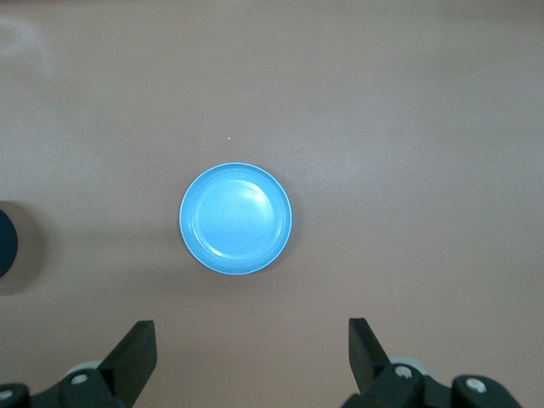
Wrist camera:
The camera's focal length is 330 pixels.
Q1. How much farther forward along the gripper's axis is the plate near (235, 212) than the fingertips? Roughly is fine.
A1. 429 mm.

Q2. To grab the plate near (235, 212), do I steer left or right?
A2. Left.

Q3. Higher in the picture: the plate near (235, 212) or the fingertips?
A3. The plate near (235, 212).

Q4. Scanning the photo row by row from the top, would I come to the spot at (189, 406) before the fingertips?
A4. No.

